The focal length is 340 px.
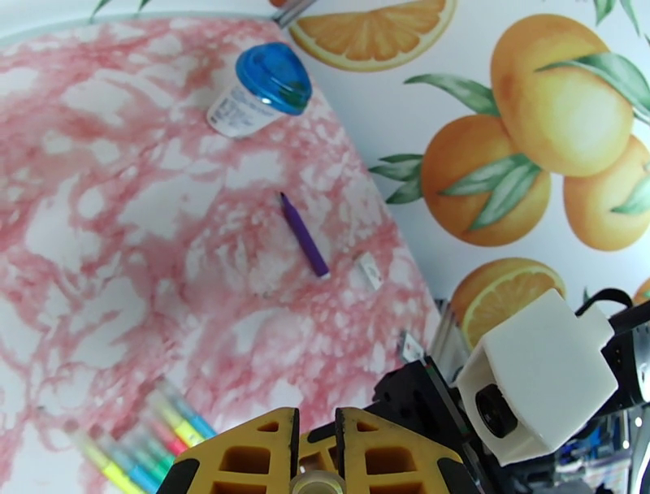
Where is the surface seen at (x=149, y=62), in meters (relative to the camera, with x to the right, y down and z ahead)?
(-0.203, -0.228, 0.330)

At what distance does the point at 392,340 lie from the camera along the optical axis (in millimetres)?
530

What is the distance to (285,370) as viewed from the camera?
362mm

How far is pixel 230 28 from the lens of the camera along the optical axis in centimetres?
45.6

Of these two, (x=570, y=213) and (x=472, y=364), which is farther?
(x=570, y=213)

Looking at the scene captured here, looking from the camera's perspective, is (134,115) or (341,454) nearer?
(341,454)

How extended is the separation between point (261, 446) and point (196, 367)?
0.248 meters

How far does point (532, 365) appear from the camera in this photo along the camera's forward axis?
69 millimetres

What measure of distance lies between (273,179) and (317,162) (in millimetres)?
109

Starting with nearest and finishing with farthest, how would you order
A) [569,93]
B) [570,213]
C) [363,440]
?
[363,440] < [569,93] < [570,213]

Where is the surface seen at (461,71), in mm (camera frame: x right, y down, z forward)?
(257, -321, 514)

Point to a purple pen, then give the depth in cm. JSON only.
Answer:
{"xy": [305, 236], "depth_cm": 43.2}

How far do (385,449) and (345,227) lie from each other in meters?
0.461

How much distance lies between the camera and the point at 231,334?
1.075 ft

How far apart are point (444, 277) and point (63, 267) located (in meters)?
0.700

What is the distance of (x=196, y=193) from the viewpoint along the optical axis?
34.1cm

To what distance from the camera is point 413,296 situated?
61.8 cm

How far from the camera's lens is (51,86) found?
0.228 m
